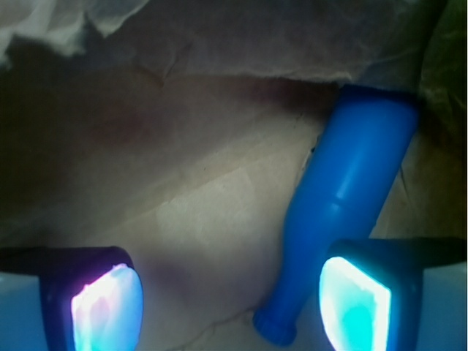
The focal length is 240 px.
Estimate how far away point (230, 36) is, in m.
0.071
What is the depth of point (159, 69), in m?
0.084
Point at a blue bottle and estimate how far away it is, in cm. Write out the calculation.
Position in the image: (344, 188)
Edge pixels: (292, 197), (370, 231)
Span in the image = √((370 - 292)² + (231 - 197)²) = 85 px
Actual span ≈ 3.2 cm
Depth = focal length × actual span / span in the image = 240 × 3.2 / 85 = 9.0 cm
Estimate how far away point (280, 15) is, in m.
0.064
